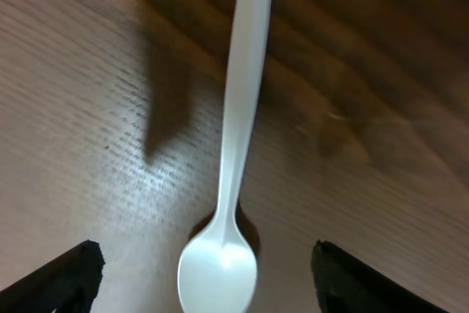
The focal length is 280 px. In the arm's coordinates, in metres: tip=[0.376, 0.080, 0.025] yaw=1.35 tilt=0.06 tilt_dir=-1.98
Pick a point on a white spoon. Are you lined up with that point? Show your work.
White spoon: pixel (217, 266)
Going straight down, the gripper lands at: (206, 199)
Offset right in the picture ≈ 0.006 m
Offset up in the picture ≈ -0.031 m
Picture right, in the arm's axes = (cos(yaw), sin(yaw)) = (cos(1.35), sin(1.35)) = (0.219, 0.976)
Picture up, in the arm's axes = (-sin(yaw), cos(yaw)) = (-0.976, 0.219)
Move = offset right × picture right + offset up × picture up = 0.006 × (0.219, 0.976) + (-0.031) × (-0.976, 0.219) = (0.032, -0.001) m
Target = tip + move = (0.376, 0.080) + (0.032, -0.001) = (0.408, 0.079) m
Distance to move = √(0.032² + (-0.001)²) = 0.032 m
Lined up (within 0.02 m)? 0.032 ≥ 0.02, so no
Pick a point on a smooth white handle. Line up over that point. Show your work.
Smooth white handle: pixel (250, 24)
Going straight down, the gripper lands at: (206, 199)
Offset right in the picture ≈ 0.014 m
Offset up in the picture ≈ 0.071 m
Picture right, in the arm's axes = (cos(yaw), sin(yaw)) = (cos(1.35), sin(1.35)) = (0.219, 0.976)
Picture up, in the arm's axes = (-sin(yaw), cos(yaw)) = (-0.976, 0.219)
Move = offset right × picture right + offset up × picture up = 0.014 × (0.219, 0.976) + 0.071 × (-0.976, 0.219) = (-0.066, 0.029) m
Target = tip + move = (0.376, 0.080) + (-0.066, 0.029) = (0.310, 0.109) m
Distance to move = √((-0.066)² + 0.029²) = 0.072 m
Lined up to begin with (within 0.02 m)? 0.072 ≥ 0.02, so no
